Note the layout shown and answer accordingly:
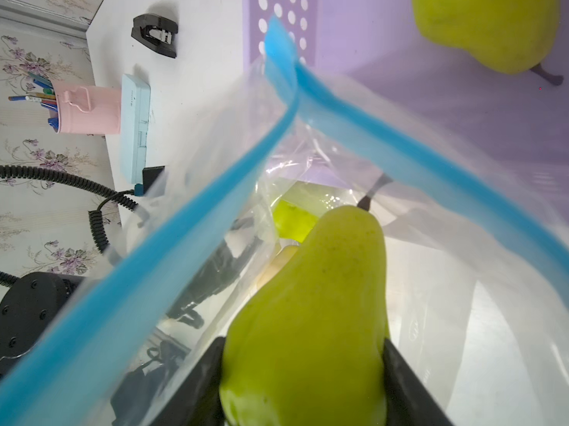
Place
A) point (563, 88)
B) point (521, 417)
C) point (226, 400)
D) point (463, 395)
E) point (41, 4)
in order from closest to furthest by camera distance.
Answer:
point (226, 400) < point (563, 88) < point (521, 417) < point (463, 395) < point (41, 4)

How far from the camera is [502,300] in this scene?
17.6cm

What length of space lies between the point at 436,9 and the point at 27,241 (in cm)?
87.9

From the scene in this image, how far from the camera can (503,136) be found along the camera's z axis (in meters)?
0.16

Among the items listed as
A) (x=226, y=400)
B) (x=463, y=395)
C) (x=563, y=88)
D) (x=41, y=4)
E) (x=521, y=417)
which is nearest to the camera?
(x=226, y=400)

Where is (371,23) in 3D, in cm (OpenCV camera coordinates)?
(7.0, -14.1, 19.8)

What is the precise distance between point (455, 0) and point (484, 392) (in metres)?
0.25

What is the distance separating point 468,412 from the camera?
0.20 m

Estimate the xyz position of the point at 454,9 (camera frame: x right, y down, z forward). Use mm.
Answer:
(93, -104, 133)

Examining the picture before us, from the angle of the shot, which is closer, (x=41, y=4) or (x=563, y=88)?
(x=563, y=88)

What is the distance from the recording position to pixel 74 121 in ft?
1.68

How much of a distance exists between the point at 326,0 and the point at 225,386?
270mm

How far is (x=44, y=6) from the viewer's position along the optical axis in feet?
1.96

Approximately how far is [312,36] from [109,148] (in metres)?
0.67

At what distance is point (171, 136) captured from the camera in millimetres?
462

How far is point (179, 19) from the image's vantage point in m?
0.39

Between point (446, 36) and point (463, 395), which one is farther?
point (463, 395)

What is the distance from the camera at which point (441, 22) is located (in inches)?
5.53

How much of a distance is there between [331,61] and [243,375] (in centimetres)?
23.4

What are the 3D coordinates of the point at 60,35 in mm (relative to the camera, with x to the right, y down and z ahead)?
(-557, -416, 666)

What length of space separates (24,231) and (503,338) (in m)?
0.90

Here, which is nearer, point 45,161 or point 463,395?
point 463,395

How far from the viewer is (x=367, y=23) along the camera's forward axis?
7.90 inches
